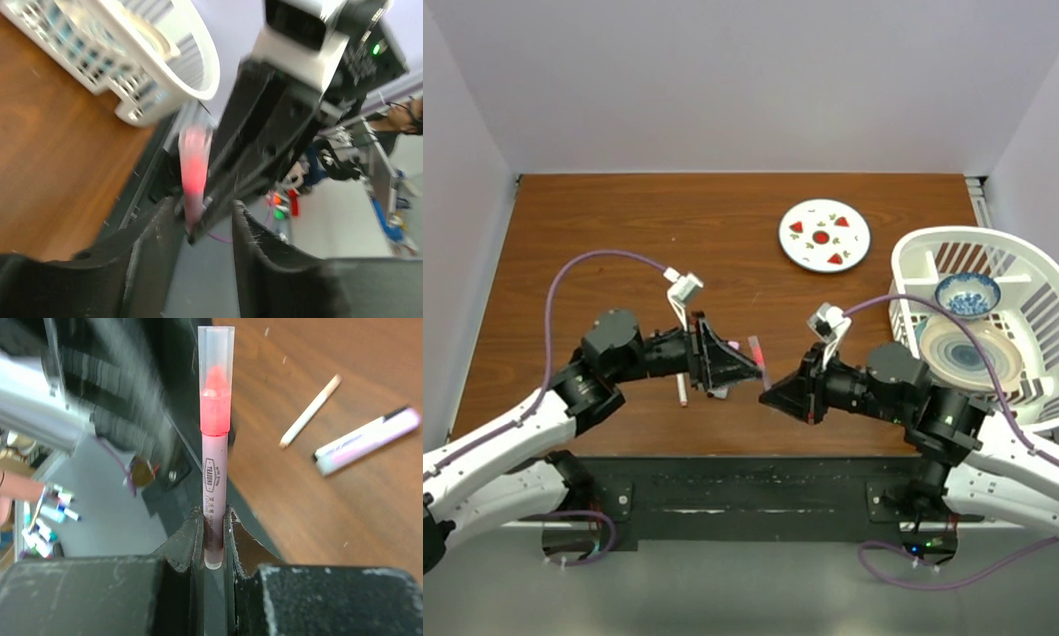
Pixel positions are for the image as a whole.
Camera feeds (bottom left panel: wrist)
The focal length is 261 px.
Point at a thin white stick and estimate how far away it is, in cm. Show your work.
Position in the image: (307, 416)
Opposite edges: (280, 446), (340, 376)
Span in pixels = √((340 - 280)² + (446 - 376)²) = 92 px
True span ≈ 13.1 cm
Depth = focal length × true span / span in pixels = 261 × 13.1 / 92 = 37.2 cm
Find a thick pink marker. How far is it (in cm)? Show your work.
Position in the image: (366, 442)
Opposite edges: (361, 427), (373, 450)
Span in pixels = √((373 - 361)² + (450 - 427)²) = 26 px
True span ≈ 3.3 cm
Depth = focal length × true span / span in pixels = 261 × 3.3 / 26 = 33.1 cm
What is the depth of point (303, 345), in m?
0.425
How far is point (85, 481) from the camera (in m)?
0.636
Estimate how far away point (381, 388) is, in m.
0.335
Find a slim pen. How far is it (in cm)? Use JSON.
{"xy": [215, 477], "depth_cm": 11.2}
